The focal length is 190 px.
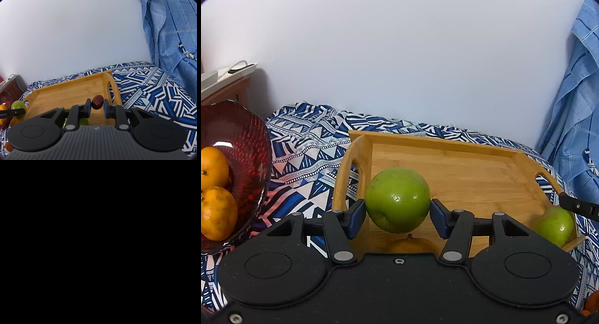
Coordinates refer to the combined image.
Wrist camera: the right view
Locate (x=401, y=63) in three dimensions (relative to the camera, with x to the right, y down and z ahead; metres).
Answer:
(0.005, -0.226, 0.407)

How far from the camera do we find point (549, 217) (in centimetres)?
16.3

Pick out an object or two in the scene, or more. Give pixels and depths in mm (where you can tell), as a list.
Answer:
- green apple (397, 199): 126 mm
- wooden tray (449, 159): 305 mm
- red glass bowl (250, 139)
- blue patterned cloth (305, 139): 302 mm
- orange fruit (413, 245): 121 mm

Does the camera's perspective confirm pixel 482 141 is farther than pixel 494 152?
Yes

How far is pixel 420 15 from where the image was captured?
33.5 centimetres

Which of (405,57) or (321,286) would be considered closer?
(321,286)

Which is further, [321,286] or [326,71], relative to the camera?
[326,71]

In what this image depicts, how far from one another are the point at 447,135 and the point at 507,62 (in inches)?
11.06

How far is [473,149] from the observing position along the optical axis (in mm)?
332

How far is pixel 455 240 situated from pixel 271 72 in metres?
0.553

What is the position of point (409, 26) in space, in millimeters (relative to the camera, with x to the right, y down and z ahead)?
(24, -302, 351)

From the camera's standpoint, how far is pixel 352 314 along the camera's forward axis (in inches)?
1.37

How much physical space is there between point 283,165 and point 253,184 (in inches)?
3.16

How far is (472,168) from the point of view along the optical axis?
0.296 metres

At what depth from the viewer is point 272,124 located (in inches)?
14.18

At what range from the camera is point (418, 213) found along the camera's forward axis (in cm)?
12.9

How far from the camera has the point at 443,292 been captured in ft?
0.141

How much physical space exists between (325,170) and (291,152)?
0.087 meters
